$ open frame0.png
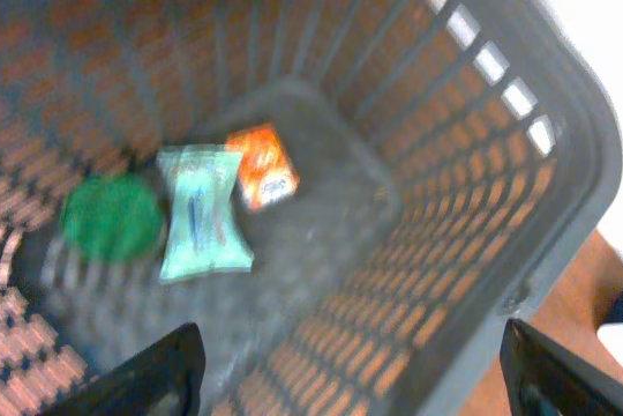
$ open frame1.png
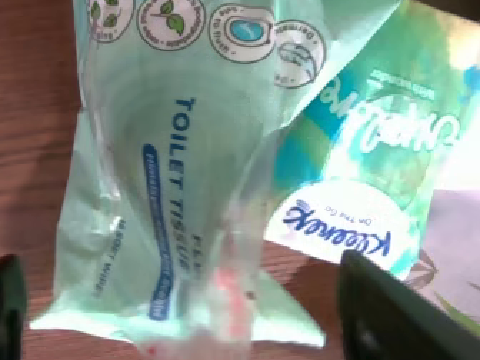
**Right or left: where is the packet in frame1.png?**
Right.

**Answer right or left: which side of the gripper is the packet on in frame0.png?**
Left.

